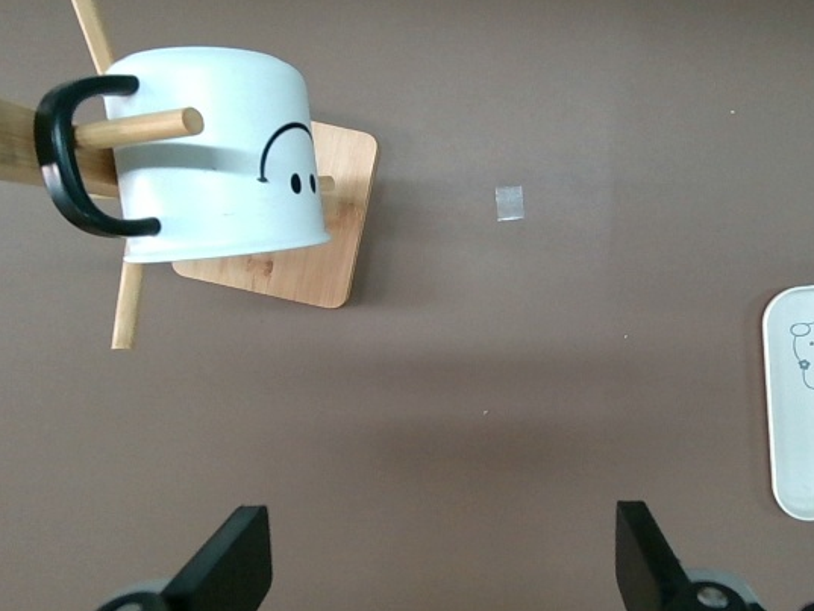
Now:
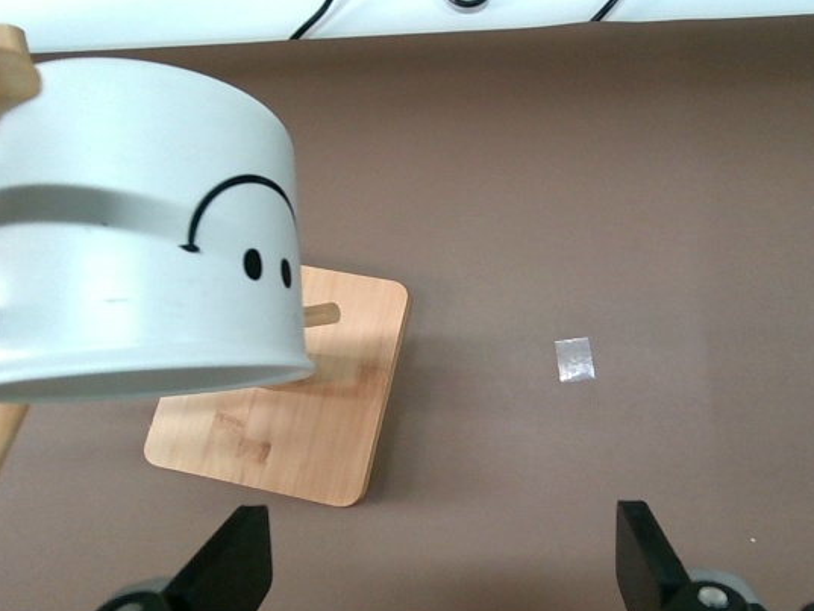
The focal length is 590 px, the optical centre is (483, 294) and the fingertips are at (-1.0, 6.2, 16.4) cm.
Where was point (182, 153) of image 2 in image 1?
[251, 118]
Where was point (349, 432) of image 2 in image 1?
[334, 255]
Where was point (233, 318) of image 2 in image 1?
[290, 219]
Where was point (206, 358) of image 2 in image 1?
[279, 244]
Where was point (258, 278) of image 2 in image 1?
[299, 191]
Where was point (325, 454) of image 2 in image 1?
[316, 270]
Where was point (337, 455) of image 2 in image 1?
[325, 271]
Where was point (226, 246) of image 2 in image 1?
[281, 175]
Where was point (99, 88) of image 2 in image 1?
[192, 74]
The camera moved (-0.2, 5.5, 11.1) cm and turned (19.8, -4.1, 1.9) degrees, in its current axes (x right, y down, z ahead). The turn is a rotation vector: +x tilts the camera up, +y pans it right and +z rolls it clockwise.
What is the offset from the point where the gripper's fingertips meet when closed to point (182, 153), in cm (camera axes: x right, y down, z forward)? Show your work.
In image 1: (251, 118)
Lens distortion: small
With the camera's turn undone = (251, 118) rotated by (-19.8, 4.1, -1.9) degrees = (304, 335)
Parallax in y = 335 − 153 = 182 px
Pixels from centre = 335 − 294 = 41 px
Depth = (focal length × move down − pixels from centre × move ahead) ÷ parallax = (590 × 5.5 − 41 × 11.1) ÷ 182 = (3245 − 455.1) ÷ 182 = 2789.9 ÷ 182 = 15.3 cm
Right of the camera = (x − centre x) × depth ÷ focal length = (182 − 483) × 15.3 ÷ 590 = -7.8 cm
Down from the camera = (y − centre y) × depth ÷ focal length = (153 − 294) × 15.3 ÷ 590 = -3.7 cm
From the fingertips = (right, down, depth) − fingertips = (-7.8, -3.7, 15.3) − (-1.0, 6.2, 16.4) = (-6.8, -9.9, -1.1) cm
Between the fingers? no
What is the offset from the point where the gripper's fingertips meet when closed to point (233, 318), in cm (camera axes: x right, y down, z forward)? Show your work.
In image 1: (290, 219)
Lens distortion: small
With the camera's turn undone = (290, 219) rotated by (-19.8, 4.1, -1.9) degrees = (334, 431)
Parallax in y = 431 − 318 = 113 px
Pixels from centre = 431 − 294 = 137 px
Depth = (focal length × move down − pixels from centre × move ahead) ÷ parallax = (590 × 5.5 − 137 × 11.1) ÷ 113 = (3245 − 1520.7) ÷ 113 = 1724.3 ÷ 113 = 15.3 cm
Right of the camera = (x − centre x) × depth ÷ focal length = (233 − 483) × 15.3 ÷ 590 = -6.5 cm
Down from the camera = (y − centre y) × depth ÷ focal length = (318 − 294) × 15.3 ÷ 590 = 0.6 cm
From the fingertips = (right, down, depth) − fingertips = (-6.5, 0.6, 15.3) − (-1.0, 6.2, 16.4) = (-5.5, -5.6, -1.1) cm
Between the fingers? no
